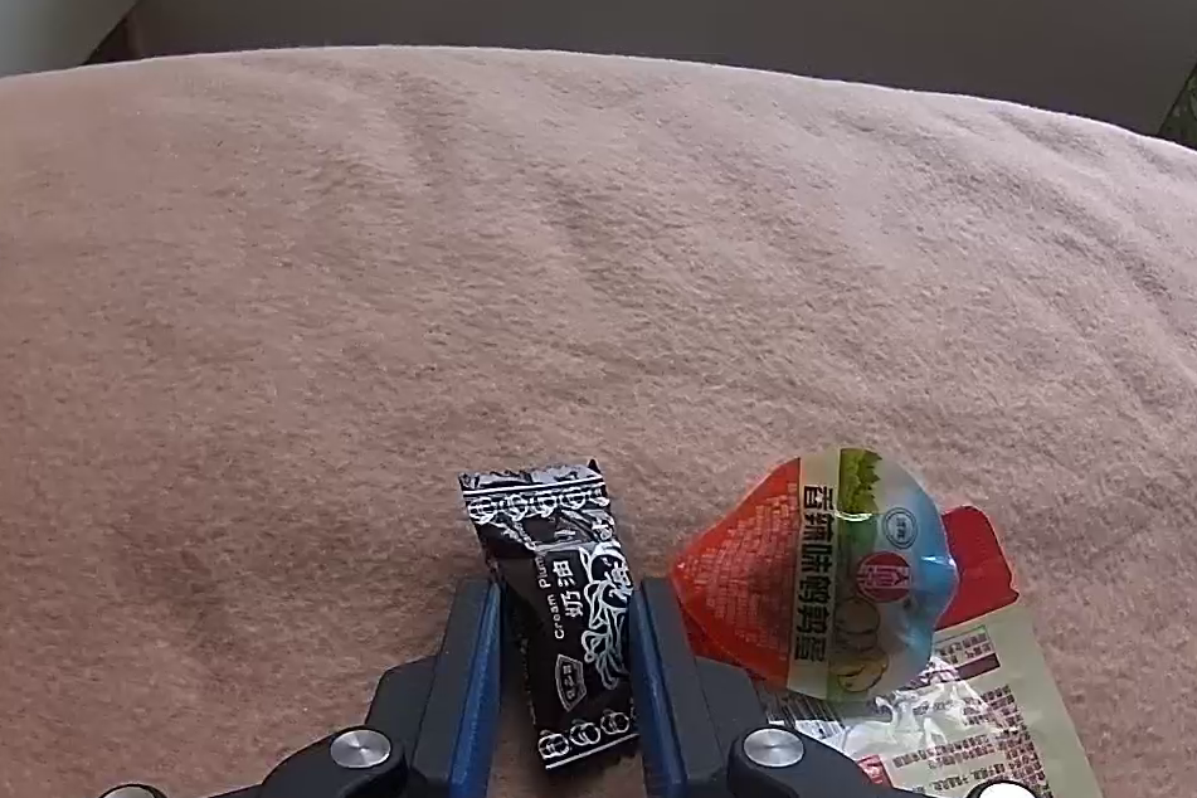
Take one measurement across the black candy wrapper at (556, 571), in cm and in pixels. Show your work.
Real size ≈ 4.8 cm
Edges: (527, 469), (610, 752)
Size in the image = √((610 − 527)² + (752 − 469)²) = 295 px
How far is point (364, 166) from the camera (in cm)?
18.8
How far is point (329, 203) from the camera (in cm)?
17.8
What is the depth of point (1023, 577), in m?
0.14
